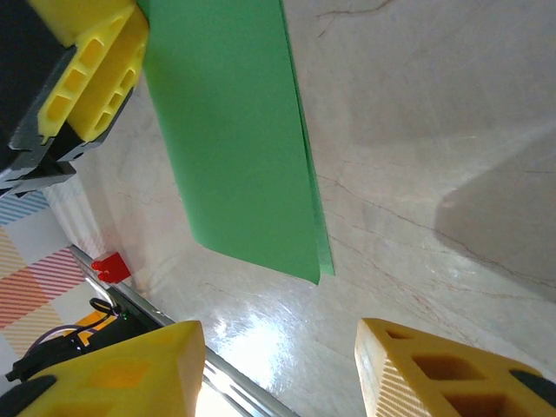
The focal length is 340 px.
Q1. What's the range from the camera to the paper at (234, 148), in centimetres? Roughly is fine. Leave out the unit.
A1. 15

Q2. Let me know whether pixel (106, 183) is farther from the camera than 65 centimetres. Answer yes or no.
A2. No

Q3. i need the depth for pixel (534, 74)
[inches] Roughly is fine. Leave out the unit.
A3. 3

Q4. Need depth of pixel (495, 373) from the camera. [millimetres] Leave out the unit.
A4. 61

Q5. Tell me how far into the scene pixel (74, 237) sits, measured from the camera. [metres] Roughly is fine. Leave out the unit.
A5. 0.57

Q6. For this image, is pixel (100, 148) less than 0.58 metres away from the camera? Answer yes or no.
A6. Yes

